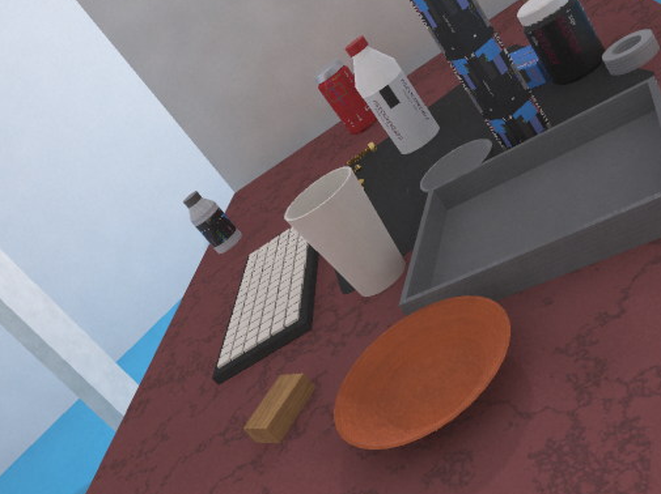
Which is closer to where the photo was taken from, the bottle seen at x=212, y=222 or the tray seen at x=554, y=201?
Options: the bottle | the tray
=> the tray
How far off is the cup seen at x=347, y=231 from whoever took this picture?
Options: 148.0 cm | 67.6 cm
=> 67.6 cm
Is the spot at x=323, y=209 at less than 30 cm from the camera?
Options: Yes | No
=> No
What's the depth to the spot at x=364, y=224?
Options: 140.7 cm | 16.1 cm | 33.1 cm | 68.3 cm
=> 68.3 cm
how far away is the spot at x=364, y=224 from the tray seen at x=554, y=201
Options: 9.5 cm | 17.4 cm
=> 17.4 cm
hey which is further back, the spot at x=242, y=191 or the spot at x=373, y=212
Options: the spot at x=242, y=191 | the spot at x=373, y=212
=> the spot at x=242, y=191
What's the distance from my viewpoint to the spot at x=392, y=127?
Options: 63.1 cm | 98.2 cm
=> 98.2 cm
